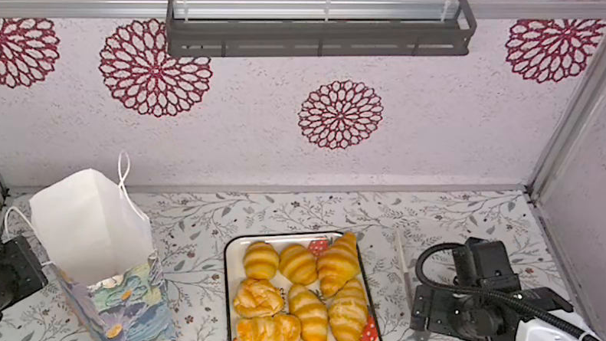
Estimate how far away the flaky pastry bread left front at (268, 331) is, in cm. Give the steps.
Actual span ≈ 11.6 cm
Endpoints: (234, 337), (302, 325)
Span in the image = √((302 − 234)² + (337 − 325)²) = 69 px
Focal length ≈ 570 px
Distance from the camera = focal length × actual span / span in the image = 570 × 11.6 / 69 = 95.8 cm
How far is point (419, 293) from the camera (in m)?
0.838
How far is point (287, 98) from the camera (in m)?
1.118
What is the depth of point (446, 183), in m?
1.280
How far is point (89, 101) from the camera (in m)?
1.112
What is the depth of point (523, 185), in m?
1.282
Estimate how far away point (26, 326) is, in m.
1.028
